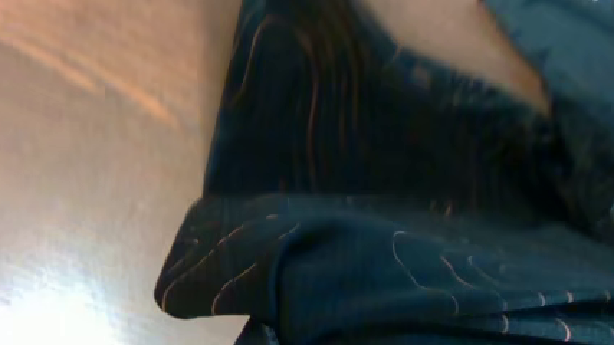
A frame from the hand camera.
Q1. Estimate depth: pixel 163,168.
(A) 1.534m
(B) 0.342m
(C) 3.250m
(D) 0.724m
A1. B

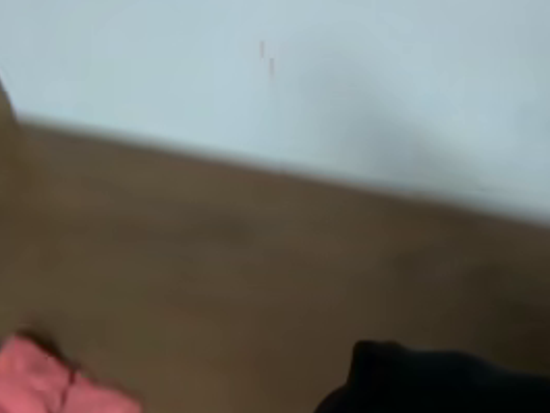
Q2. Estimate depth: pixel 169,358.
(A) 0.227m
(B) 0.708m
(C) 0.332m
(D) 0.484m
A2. B

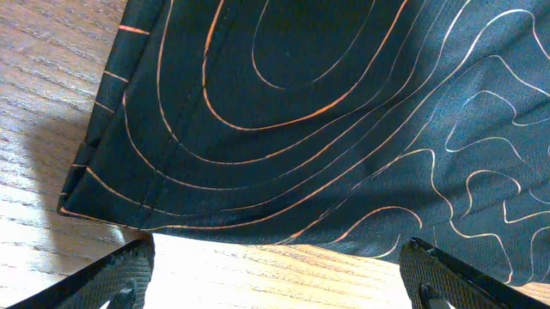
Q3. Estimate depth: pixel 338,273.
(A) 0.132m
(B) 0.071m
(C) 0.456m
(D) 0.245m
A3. A

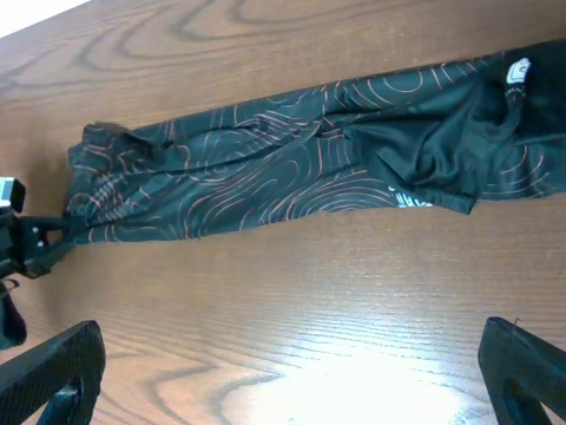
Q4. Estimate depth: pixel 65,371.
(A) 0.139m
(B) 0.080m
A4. B

